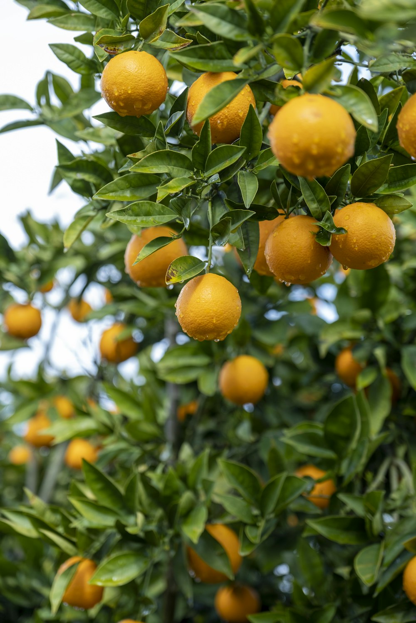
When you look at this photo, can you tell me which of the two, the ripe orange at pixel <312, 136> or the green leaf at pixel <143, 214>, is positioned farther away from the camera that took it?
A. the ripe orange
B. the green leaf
B

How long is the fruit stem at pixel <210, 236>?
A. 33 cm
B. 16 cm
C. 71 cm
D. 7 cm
D

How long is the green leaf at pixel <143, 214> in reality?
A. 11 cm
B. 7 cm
B

